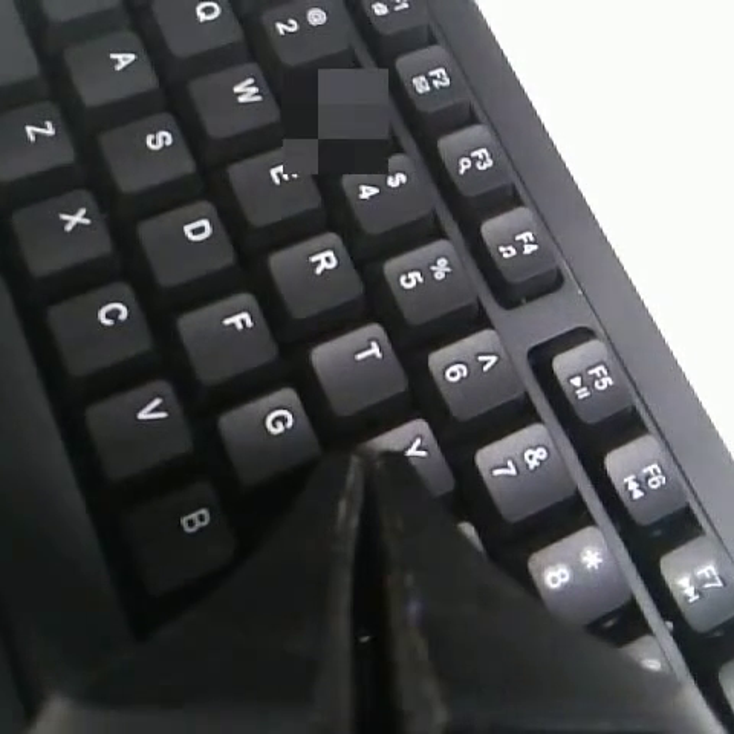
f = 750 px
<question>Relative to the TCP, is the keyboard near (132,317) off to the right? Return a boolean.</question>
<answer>False</answer>
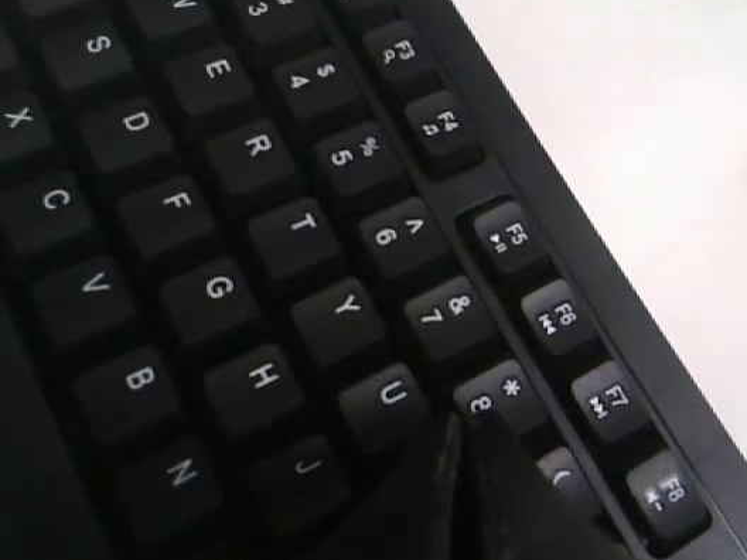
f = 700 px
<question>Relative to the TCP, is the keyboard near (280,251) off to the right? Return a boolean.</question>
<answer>False</answer>
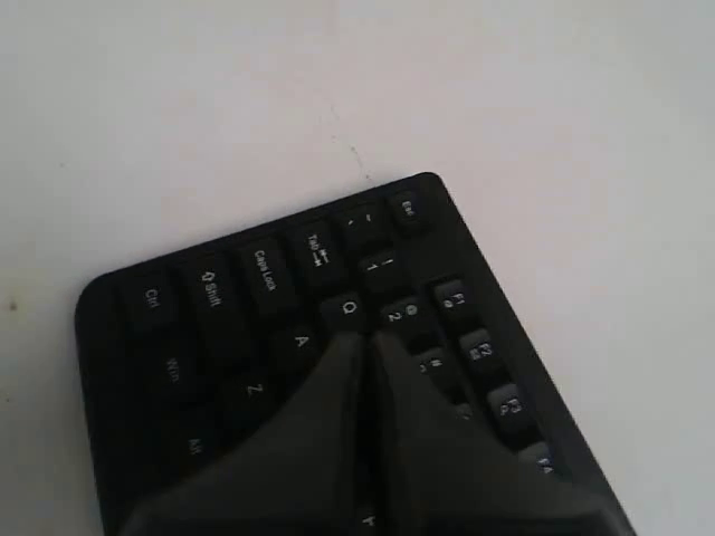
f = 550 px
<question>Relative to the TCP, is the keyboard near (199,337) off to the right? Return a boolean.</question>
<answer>False</answer>
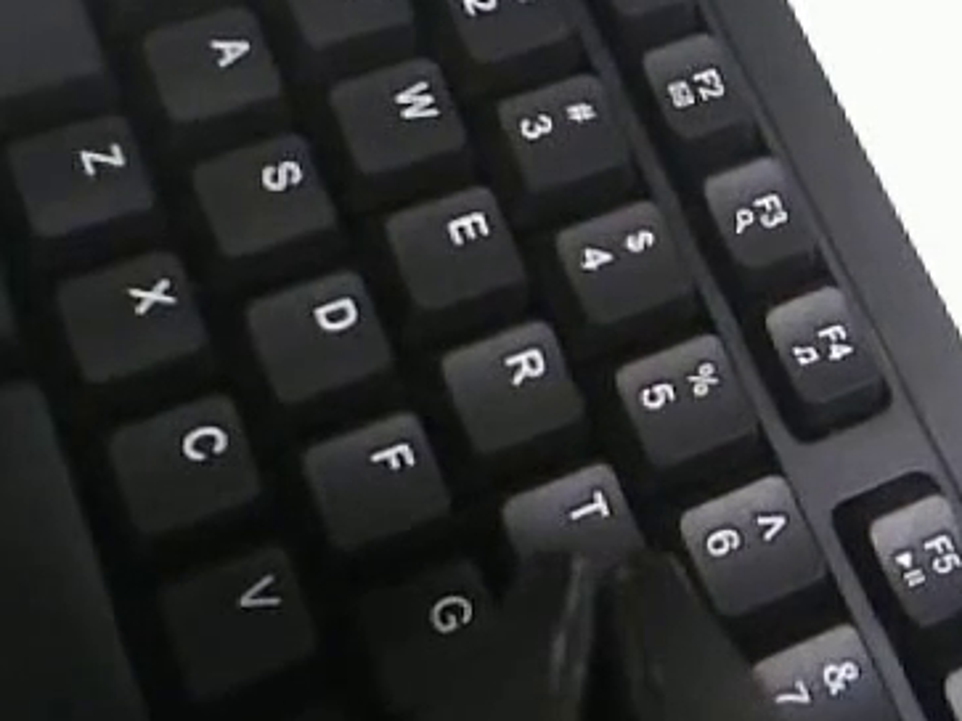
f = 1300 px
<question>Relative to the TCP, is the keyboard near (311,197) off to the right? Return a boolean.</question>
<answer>False</answer>
